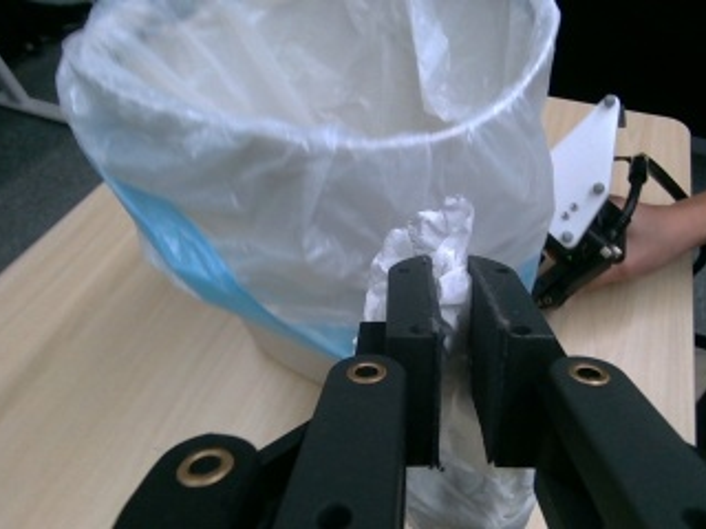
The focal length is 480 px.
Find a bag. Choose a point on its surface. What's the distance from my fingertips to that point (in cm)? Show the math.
Where the fingertips would meet: pixel (449, 291), depth ~ 11.2 cm
Bag: pixel (316, 106), depth ~ 35.6 cm
Ahead = object depth - fingertip depth = 35.6 - 11.2 = 24.4 cm
Right of the fingertips ~ -7.6 cm
Down from the fingertips ~ -12.4 cm
Distance = sqrt(ahead**2 + right**2 + down**2) = sqrt(24.4**2 + (-7.6)**2 + (-12.4)**2) = 28.4 cm
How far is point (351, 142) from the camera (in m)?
0.162
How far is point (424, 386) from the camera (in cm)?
7.9
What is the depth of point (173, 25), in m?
0.251
